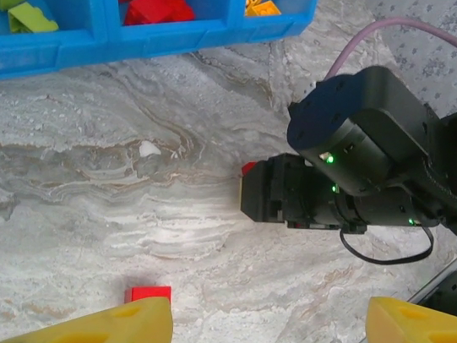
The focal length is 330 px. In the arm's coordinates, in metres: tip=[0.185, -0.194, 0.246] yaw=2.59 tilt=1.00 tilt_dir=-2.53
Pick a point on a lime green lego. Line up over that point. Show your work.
Lime green lego: pixel (26, 19)
Where the gripper would land: (120, 334)
Offset right in the image ≈ -0.130 m
Offset up in the image ≈ 0.247 m
Image right, in the arm's axes = (cos(yaw), sin(yaw)) = (cos(2.59), sin(2.59)) = (-0.852, 0.524)
Image up, in the arm's axes = (-sin(yaw), cos(yaw)) = (-0.524, -0.852)
Move = offset right × image right + offset up × image up = -0.130 × (-0.852, 0.524) + 0.247 × (-0.524, -0.852) = (-0.019, -0.279) m
New position = tip + move = (0.185, -0.194) + (-0.019, -0.279) = (0.166, -0.473) m
Length of the move = √((-0.019)² + (-0.279)²) = 0.280 m
Lined up before moving (within 0.02 m)? 0.280 ≥ 0.02, so no
